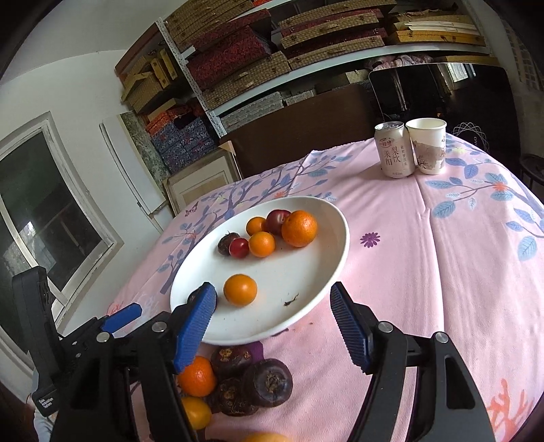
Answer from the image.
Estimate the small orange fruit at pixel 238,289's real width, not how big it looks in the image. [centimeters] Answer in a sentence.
The width of the small orange fruit at pixel 238,289 is 3.6 cm.
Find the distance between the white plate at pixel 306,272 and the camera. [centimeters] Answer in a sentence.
The white plate at pixel 306,272 has a depth from the camera of 23.3 cm.
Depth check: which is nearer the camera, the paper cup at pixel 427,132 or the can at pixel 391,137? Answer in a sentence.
Of the paper cup at pixel 427,132 and the can at pixel 391,137, the one in front from the camera's view is the paper cup.
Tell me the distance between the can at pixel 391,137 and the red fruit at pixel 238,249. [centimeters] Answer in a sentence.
The can at pixel 391,137 and the red fruit at pixel 238,249 are 29.3 cm apart.
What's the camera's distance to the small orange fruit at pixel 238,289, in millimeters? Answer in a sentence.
The distance between the lens and the small orange fruit at pixel 238,289 is 210 mm.
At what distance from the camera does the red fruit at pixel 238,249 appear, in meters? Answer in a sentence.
The red fruit at pixel 238,249 sits 0.298 m from the camera.
